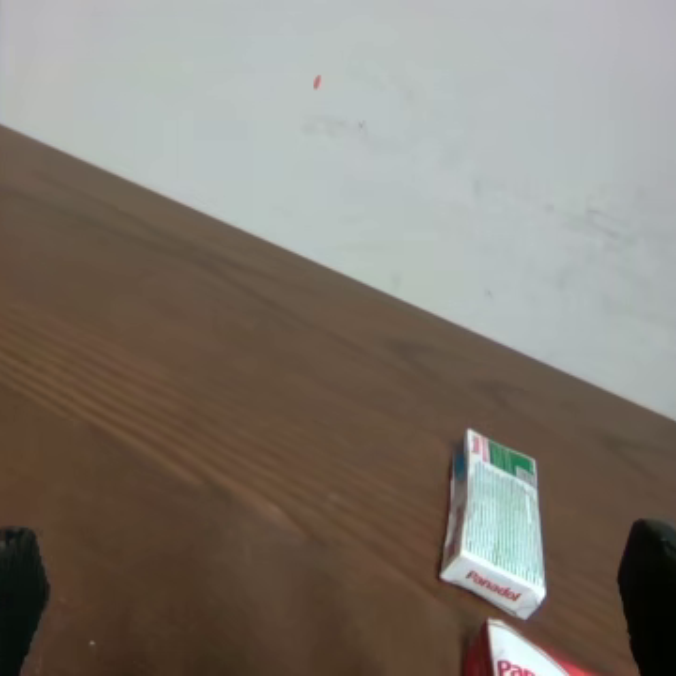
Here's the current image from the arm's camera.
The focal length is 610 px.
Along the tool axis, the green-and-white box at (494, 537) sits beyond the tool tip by 176 mm.
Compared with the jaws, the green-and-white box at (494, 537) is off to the right.
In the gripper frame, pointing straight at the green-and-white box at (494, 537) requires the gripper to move down.
